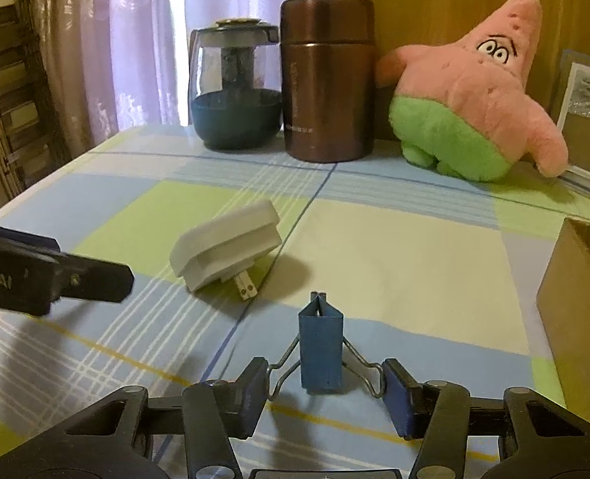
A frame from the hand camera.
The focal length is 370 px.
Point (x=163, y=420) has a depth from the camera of 82mm.
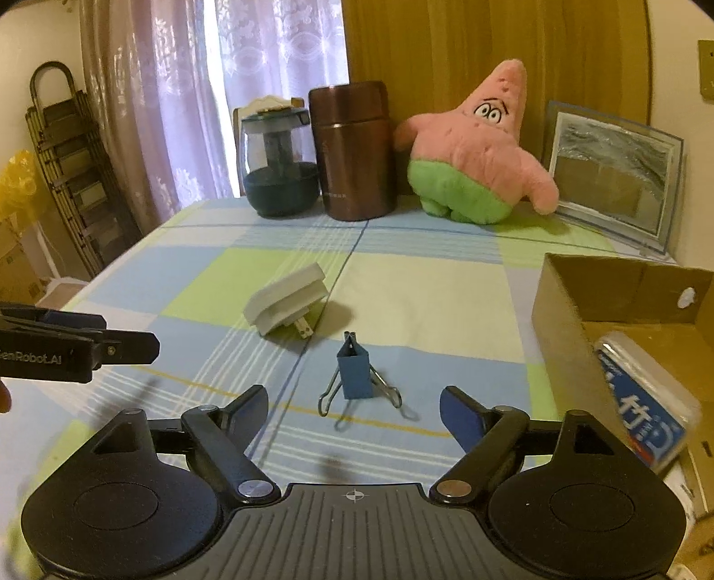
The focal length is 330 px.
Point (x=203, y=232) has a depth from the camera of 485mm.
